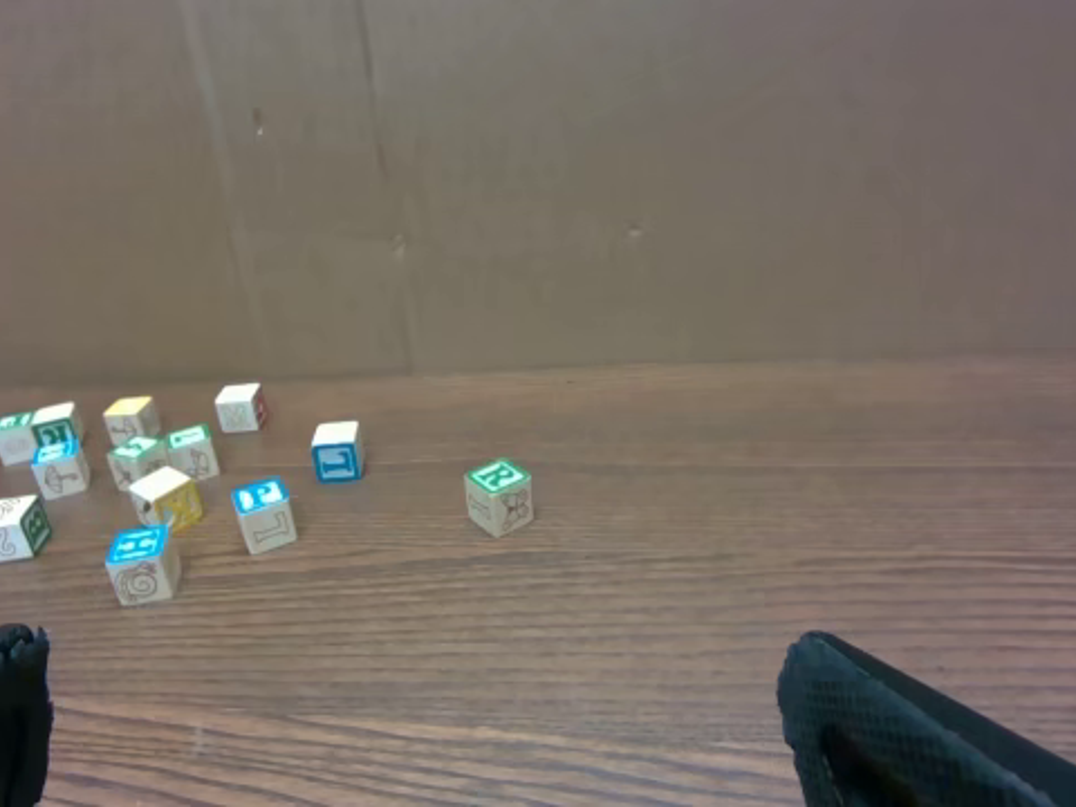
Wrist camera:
To find the green-faced cube at (x=498, y=483) in the image after spotting the blue-faced cube at (x=144, y=568), should I look left or right? right
To make the green-faced cube at (x=498, y=483)'s bounding box enclose the blue-faced cube at (x=144, y=568) as well, do you extend it on the right or left side? left
